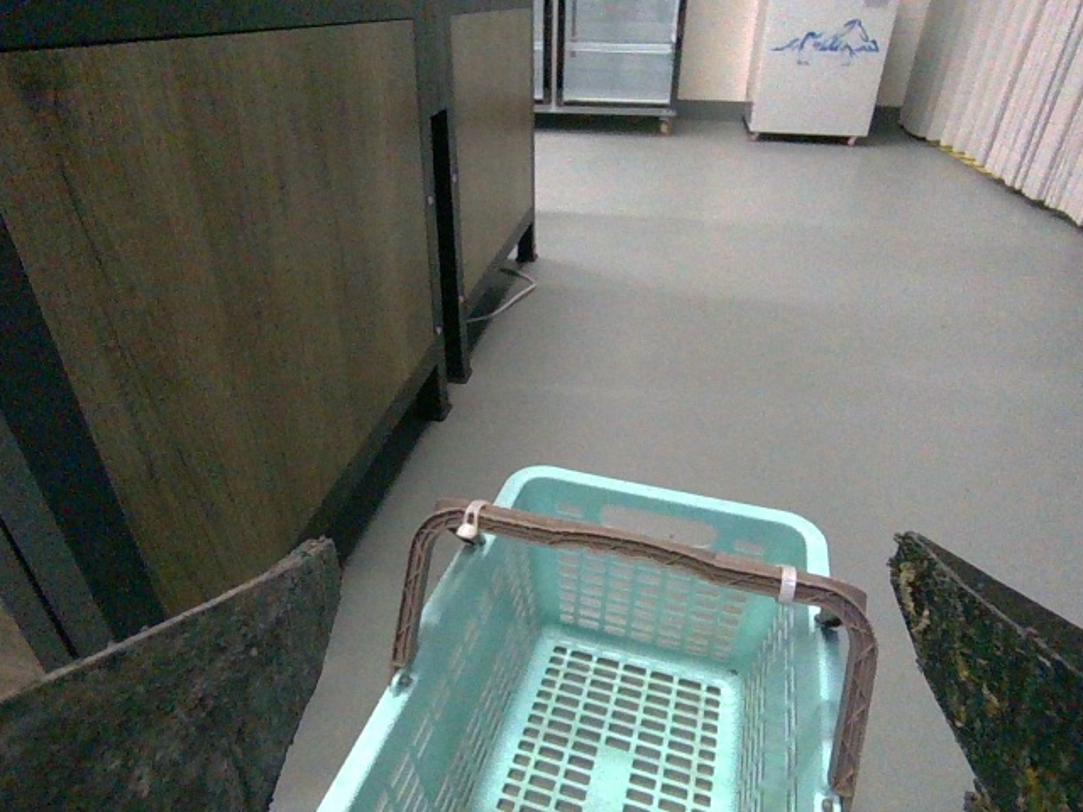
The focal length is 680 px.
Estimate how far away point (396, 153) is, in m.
0.88
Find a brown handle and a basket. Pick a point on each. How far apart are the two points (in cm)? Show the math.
Brown handle: at (840, 599), depth ≈ 36.5 cm
Basket: at (593, 667), depth ≈ 67.1 cm
Gap in the image plane ≈ 18.7 cm
Depth gap = 67.1 - 36.5 = 30.6 cm
Total distance = √(gap in the image plane² + depth gap²) = √(18.7² + 30.6²) = 35.9 cm
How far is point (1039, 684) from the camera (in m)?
0.07
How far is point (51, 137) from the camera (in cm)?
36.9
